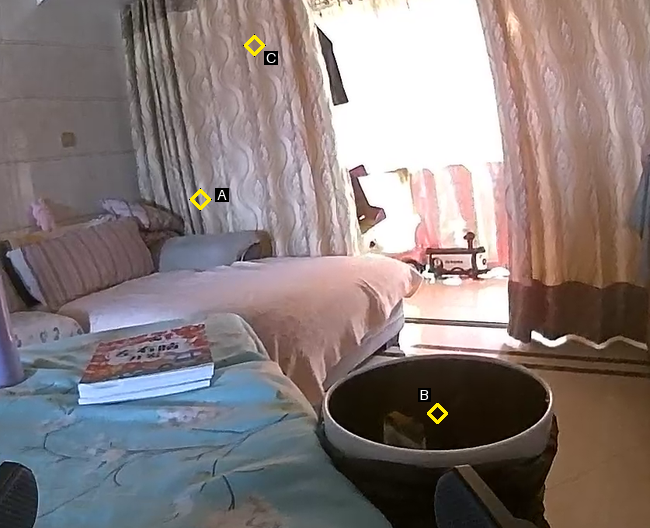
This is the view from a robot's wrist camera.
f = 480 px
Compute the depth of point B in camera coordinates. The range from the camera to point B is 0.46 meters.
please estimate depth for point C Point C lies at roughly 2.35 meters from the camera.
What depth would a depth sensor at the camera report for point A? Point A is at a depth of 2.73 meters.
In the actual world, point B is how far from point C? Point C lies at a distance from point B of about 2.35 meters.
